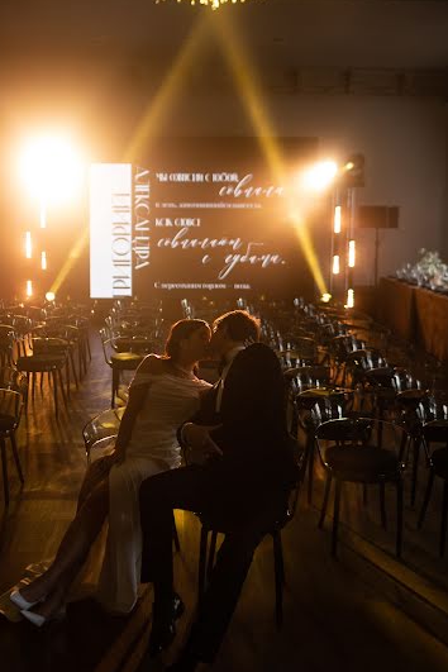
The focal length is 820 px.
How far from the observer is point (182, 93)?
14.8 metres

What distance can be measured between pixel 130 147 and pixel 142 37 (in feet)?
8.87

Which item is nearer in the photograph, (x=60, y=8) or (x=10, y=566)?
(x=10, y=566)

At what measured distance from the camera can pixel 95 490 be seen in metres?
3.66

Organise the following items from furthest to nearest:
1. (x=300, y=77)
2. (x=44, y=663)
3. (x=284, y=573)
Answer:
(x=300, y=77), (x=284, y=573), (x=44, y=663)

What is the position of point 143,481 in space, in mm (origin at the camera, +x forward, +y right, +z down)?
(3479, -343, 621)

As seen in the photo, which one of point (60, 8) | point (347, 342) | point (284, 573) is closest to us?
point (284, 573)

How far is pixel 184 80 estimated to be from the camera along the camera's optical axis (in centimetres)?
1451

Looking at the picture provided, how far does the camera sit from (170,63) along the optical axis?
14.2 metres

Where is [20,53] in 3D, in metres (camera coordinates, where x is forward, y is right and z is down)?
(14.12, -3.52, -4.89)

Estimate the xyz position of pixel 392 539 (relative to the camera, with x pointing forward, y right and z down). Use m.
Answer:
(4.64, 0.96, 1.16)

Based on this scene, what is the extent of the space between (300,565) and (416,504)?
1.31 m

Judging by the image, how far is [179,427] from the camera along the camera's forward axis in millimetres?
3731

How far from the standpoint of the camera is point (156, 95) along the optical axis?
14738 mm

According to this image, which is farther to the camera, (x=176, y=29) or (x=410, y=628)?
(x=176, y=29)

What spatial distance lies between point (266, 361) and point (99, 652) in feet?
4.50

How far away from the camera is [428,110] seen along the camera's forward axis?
596 inches

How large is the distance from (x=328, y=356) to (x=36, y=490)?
399 cm

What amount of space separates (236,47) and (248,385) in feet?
34.8

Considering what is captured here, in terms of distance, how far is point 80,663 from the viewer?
326 cm

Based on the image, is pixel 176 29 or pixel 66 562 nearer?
pixel 66 562

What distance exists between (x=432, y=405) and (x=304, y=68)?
10887 mm

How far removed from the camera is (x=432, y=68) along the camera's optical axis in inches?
571
